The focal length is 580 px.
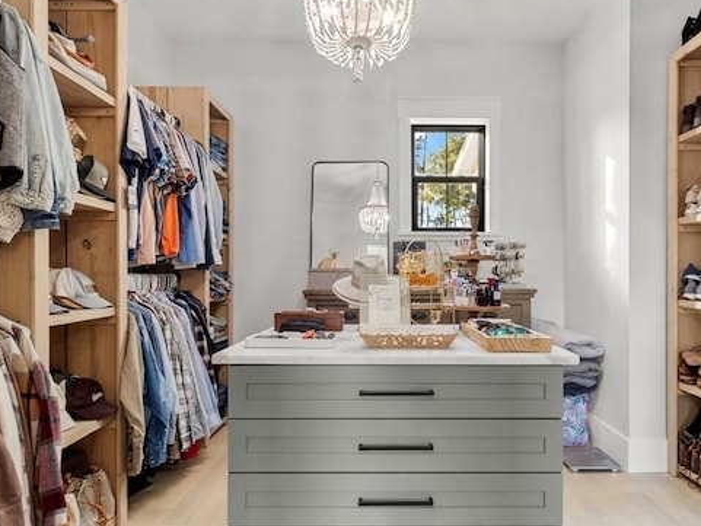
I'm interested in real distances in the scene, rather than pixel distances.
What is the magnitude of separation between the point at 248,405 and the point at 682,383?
236 cm

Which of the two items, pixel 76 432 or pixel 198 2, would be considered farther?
pixel 198 2

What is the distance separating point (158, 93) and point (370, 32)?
1770mm

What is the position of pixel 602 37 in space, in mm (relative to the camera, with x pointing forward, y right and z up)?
(3511, 1544, 1381)

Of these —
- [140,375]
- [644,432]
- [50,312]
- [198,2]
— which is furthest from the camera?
[198,2]

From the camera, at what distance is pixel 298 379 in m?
1.65

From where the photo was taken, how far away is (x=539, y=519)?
1.59m

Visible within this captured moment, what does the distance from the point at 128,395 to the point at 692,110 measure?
2994mm

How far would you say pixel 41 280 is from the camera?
194 cm

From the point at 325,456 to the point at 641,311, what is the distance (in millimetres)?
2155

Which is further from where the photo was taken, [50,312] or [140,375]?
[140,375]

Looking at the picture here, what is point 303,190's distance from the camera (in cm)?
445

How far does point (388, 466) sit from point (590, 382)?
2.25m

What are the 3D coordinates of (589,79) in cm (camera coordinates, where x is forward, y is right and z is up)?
(376, 157, 120)

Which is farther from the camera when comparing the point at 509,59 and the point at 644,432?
the point at 509,59

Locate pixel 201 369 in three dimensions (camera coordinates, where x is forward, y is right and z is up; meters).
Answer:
(2.99, -0.75, -0.54)

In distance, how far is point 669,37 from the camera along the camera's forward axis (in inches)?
120

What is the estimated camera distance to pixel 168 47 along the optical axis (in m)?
4.35

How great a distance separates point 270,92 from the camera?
4.46m

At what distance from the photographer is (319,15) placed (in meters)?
2.26

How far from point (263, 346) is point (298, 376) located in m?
0.20

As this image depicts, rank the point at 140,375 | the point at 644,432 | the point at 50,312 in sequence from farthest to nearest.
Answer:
the point at 644,432, the point at 140,375, the point at 50,312

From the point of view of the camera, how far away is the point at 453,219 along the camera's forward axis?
448cm
